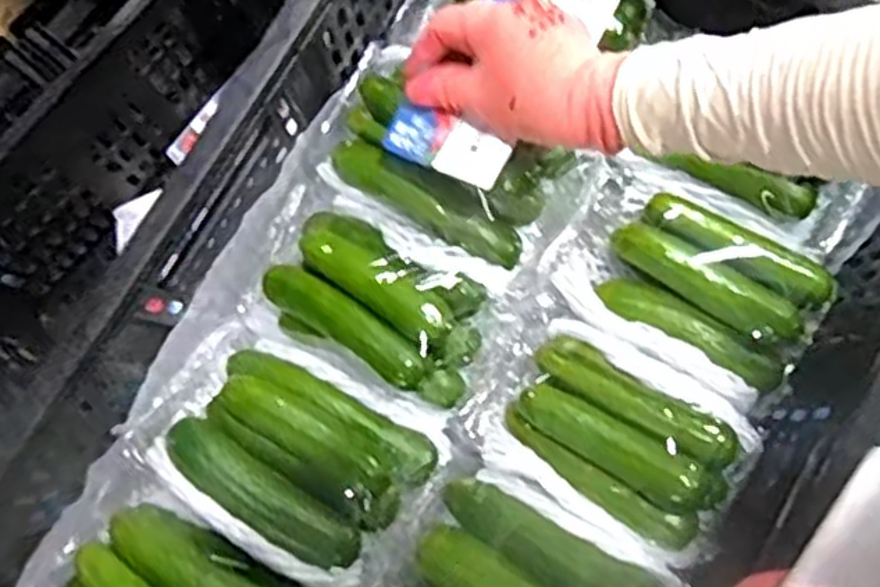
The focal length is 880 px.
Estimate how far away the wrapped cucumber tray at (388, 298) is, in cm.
58.0
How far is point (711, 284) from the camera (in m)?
0.555
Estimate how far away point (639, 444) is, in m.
0.518
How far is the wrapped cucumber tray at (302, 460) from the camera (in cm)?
56.5
